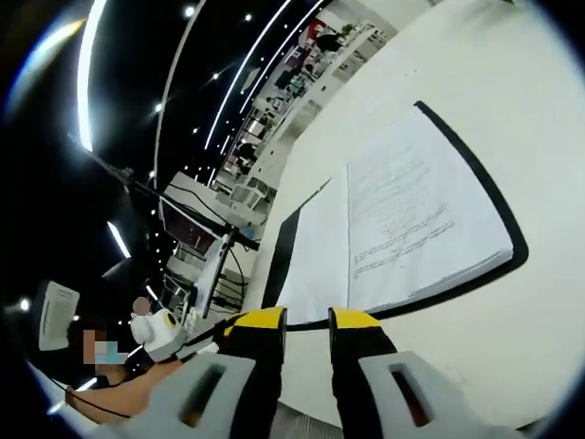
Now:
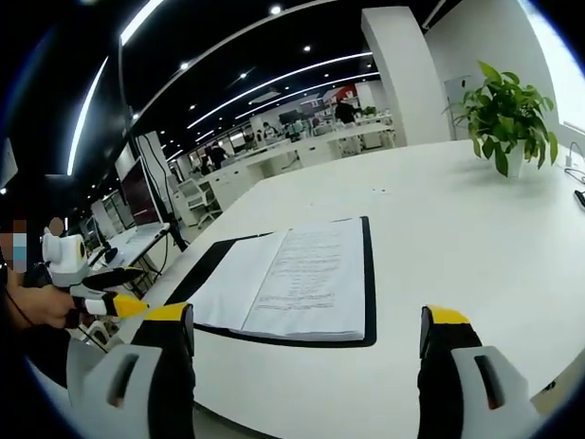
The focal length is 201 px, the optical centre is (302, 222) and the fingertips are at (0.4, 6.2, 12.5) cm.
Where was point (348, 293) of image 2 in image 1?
[461, 196]
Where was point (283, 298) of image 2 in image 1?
[381, 246]
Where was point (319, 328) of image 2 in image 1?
[451, 268]
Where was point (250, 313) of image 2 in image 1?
[351, 285]
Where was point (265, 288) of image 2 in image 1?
[355, 244]
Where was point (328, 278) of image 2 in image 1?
[424, 190]
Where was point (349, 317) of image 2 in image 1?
[482, 229]
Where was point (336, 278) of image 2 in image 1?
[433, 185]
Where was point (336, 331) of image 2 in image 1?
[476, 262]
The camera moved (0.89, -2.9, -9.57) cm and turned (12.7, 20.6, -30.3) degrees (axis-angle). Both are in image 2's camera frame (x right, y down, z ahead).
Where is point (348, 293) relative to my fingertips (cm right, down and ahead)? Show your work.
Match in image 1: (461, 196)
Lens distortion: too large to triangulate
Estimated depth ≈ 27.5 cm
Right of the camera ≈ 6.6 cm
Down from the camera ≈ 10.5 cm
Offset = (right, down, depth) − fingertips = (6.6, 10.5, 27.5) − (0.4, 6.2, 12.5) = (6.2, 4.3, 15.0) cm
If I closed now, would that point be between the fingertips? no
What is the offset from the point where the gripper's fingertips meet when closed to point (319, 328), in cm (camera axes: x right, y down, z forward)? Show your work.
Match in image 1: (451, 268)
Lens distortion: too large to triangulate
Estimated depth ≈ 23.5 cm
Right of the camera ≈ 2.2 cm
Down from the camera ≈ 13.9 cm
Offset = (right, down, depth) − fingertips = (2.2, 13.9, 23.5) − (0.4, 6.2, 12.5) = (1.8, 7.7, 11.0) cm
If I closed now, would that point be between the fingertips? no
